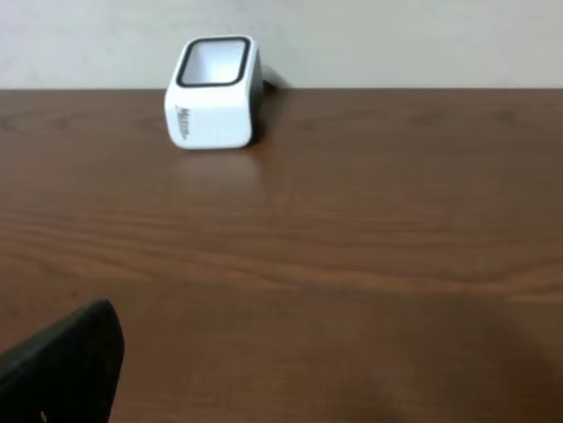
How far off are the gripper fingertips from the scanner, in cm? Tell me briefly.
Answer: About 41 centimetres.
